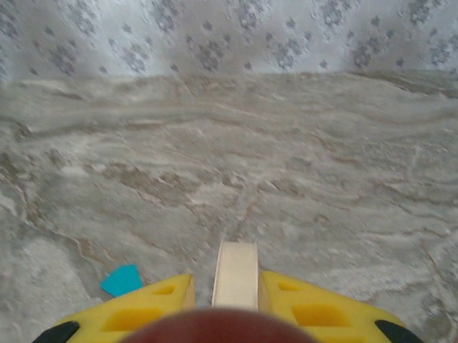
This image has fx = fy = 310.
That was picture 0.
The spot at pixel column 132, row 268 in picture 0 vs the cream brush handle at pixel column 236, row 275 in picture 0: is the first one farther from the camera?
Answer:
yes
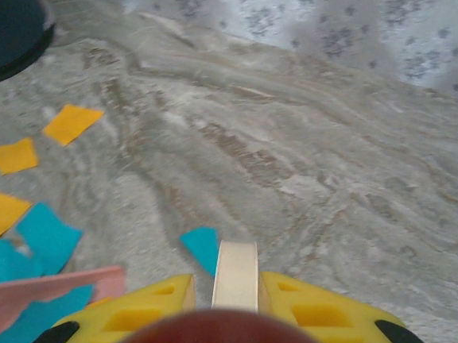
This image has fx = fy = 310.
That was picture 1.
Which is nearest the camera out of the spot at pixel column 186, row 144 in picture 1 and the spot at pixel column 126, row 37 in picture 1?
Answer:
spot at pixel column 186, row 144 in picture 1
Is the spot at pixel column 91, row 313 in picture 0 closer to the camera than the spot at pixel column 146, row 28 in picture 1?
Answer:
yes
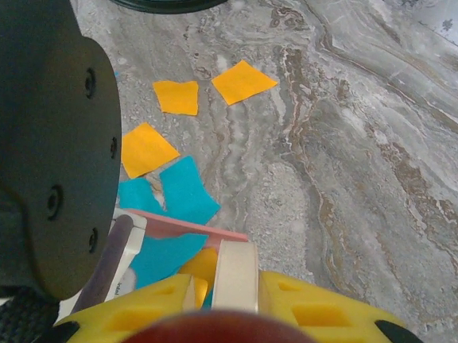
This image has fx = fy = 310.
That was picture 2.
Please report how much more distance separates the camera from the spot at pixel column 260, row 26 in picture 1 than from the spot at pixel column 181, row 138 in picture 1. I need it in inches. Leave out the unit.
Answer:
3.7
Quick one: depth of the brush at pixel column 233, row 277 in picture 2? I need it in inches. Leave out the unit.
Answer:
3.4
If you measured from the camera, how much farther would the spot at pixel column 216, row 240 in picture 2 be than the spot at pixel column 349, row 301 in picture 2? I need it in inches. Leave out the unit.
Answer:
7.2
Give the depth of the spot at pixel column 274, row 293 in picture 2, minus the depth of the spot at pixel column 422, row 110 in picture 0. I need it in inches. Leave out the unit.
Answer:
-13.8
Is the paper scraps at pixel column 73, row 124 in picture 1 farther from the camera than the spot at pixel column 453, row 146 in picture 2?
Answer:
yes
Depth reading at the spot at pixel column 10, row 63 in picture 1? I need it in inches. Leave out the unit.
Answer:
16.0
